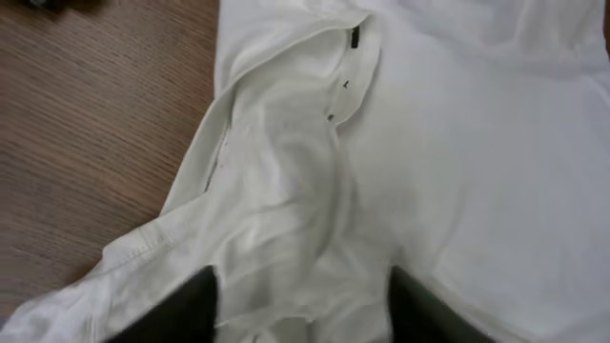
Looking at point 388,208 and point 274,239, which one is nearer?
point 274,239

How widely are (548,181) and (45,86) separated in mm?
324

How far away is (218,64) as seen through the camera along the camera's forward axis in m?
0.175

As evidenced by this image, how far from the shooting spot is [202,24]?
0.566ft

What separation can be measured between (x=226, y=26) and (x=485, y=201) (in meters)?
0.203

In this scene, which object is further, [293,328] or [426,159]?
[426,159]

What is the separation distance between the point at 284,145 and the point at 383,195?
7.5 cm

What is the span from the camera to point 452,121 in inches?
8.11

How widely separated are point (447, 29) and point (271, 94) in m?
0.126

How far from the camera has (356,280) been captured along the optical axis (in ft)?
0.623

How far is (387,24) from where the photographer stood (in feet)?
0.635

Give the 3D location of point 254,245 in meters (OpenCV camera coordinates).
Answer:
(-0.026, 0.038, 0.162)

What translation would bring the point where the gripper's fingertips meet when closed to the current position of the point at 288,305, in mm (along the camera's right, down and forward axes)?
(-9, 42, 80)

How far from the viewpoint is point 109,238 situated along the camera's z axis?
0.169 m

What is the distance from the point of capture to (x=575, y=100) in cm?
22.5

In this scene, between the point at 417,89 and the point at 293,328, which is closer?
the point at 293,328

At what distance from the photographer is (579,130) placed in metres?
0.227

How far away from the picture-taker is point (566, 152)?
0.226 meters

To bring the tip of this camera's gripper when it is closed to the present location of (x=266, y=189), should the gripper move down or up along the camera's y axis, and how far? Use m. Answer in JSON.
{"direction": "up", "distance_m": 0.025}

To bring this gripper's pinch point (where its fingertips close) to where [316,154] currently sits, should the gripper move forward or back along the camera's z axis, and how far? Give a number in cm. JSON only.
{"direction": "forward", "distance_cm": 8.1}

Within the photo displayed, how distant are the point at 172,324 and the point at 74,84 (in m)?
0.156

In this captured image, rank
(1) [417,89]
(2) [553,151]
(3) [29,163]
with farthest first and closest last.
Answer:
(2) [553,151] → (1) [417,89] → (3) [29,163]

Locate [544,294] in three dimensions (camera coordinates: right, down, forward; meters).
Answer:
(0.179, 0.092, 0.229)

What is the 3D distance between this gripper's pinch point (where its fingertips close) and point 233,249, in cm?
7.6

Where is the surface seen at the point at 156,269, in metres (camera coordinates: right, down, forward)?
(-0.078, 0.051, 0.161)

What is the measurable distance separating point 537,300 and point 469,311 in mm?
58

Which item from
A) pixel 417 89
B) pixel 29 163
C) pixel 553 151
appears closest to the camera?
pixel 29 163
